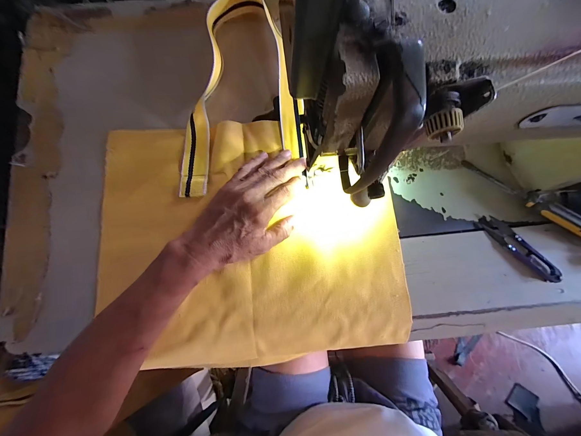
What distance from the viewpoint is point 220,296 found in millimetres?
293

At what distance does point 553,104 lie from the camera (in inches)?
5.10

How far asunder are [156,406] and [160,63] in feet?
2.49

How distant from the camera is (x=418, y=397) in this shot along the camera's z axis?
1.334 feet

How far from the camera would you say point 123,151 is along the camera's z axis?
1.059ft

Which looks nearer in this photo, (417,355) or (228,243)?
(228,243)

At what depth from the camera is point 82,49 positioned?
0.36 metres

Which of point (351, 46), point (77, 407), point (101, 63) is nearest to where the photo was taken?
point (351, 46)

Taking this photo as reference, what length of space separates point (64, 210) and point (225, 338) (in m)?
0.27

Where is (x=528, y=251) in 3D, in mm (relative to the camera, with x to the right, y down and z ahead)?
(290, 41, 304)

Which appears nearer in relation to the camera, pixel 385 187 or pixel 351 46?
pixel 351 46

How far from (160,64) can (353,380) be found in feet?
1.87

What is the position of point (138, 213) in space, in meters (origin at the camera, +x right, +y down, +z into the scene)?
(-0.180, -0.005, 0.295)

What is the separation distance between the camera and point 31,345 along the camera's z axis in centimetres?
28.7

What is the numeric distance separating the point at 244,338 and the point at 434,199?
11.40 inches

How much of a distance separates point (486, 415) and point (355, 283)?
683 millimetres

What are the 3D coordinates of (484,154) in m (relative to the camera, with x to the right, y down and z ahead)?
(0.259, -0.085, 0.333)

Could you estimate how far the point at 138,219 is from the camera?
293 millimetres

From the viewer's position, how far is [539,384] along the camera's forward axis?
3.223ft

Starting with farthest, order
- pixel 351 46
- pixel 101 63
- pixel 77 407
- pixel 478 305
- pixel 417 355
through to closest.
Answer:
pixel 417 355 → pixel 101 63 → pixel 478 305 → pixel 77 407 → pixel 351 46

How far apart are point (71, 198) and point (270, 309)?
0.987ft

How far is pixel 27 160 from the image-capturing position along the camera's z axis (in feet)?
1.05

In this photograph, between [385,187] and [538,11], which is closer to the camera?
[538,11]
